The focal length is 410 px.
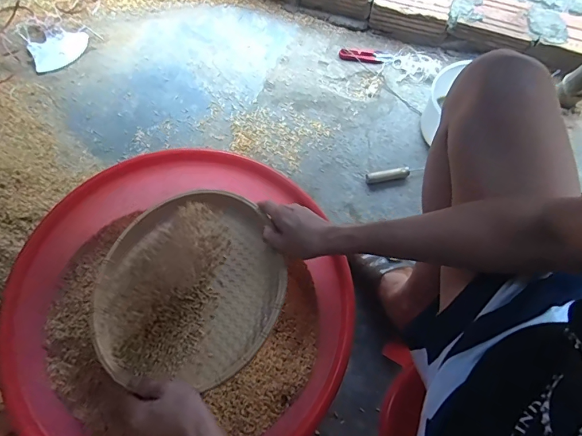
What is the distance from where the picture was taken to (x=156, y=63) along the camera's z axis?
876 millimetres

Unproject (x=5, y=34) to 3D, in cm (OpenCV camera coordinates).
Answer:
(-62.2, -40.2, 87.8)

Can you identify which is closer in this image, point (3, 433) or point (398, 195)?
point (3, 433)

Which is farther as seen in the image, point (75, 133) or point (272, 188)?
point (75, 133)

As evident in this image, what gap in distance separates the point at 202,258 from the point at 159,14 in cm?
67.8

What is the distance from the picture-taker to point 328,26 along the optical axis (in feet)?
3.04

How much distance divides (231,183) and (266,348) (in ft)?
0.87

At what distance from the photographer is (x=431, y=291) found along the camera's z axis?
22.13 inches

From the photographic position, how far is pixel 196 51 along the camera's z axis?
894mm

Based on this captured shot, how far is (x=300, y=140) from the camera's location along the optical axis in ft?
2.70

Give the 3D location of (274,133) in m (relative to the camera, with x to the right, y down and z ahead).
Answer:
(-0.034, -0.172, 0.827)

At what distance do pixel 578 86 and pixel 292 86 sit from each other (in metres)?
0.56

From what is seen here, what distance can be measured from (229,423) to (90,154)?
1.782 feet

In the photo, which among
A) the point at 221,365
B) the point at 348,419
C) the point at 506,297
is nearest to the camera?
the point at 506,297

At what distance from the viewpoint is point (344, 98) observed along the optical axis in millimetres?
872

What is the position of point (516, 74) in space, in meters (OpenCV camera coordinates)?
(0.227, -0.144, 0.406)

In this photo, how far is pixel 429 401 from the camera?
0.40 m

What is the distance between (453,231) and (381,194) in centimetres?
38.1

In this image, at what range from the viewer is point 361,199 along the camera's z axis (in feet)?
2.56

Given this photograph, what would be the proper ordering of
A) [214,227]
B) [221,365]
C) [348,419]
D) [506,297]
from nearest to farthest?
[506,297] < [221,365] < [214,227] < [348,419]

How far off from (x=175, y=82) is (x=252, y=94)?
164 millimetres

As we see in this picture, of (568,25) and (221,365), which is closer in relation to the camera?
(221,365)

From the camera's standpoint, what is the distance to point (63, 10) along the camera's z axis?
2.981ft
